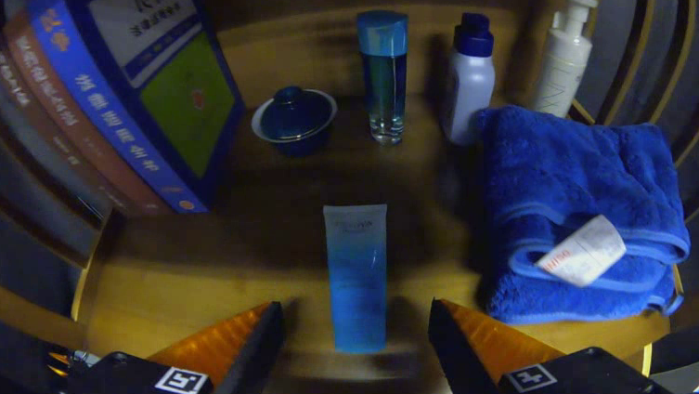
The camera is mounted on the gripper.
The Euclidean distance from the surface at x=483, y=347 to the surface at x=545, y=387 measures 40 mm.
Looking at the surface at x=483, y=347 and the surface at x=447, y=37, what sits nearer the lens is the surface at x=483, y=347.
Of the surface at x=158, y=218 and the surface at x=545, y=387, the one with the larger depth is the surface at x=158, y=218.
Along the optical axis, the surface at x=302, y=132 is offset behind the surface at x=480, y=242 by 40 mm.
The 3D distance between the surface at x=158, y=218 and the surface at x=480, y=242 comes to 280 mm.
